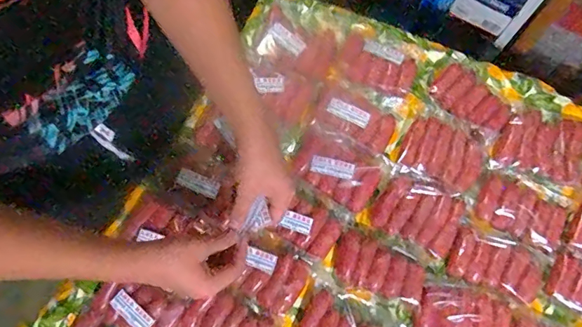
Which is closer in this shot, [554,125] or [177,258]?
[177,258]

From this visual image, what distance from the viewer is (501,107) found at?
74.1 cm

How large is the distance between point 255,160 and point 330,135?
221 mm

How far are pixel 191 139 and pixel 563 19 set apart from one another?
0.854m

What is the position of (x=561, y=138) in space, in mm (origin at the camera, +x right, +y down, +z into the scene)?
(436, -40, 741)

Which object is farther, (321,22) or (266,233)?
(321,22)

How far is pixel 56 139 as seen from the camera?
0.503 meters

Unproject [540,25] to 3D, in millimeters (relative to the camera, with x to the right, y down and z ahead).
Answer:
(576, -318, 1062)

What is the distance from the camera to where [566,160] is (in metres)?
0.733

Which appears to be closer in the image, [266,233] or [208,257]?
[208,257]

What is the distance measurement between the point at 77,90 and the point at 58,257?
176mm

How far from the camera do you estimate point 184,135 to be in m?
0.764

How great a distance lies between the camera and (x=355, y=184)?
72.1cm

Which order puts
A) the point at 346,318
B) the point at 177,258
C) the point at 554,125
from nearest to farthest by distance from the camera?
the point at 177,258, the point at 346,318, the point at 554,125

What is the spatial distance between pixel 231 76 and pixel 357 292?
1.249 ft

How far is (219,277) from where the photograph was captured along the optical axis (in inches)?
21.72

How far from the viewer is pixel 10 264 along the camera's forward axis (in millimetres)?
449

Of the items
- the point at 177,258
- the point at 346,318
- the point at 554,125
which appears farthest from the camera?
the point at 554,125

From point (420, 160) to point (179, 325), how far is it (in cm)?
45.3

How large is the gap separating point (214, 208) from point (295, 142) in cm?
16.7

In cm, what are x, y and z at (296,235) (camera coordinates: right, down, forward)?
(0.9, 11.0, 70.3)

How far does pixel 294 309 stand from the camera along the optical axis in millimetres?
694

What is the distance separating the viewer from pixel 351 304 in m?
0.688
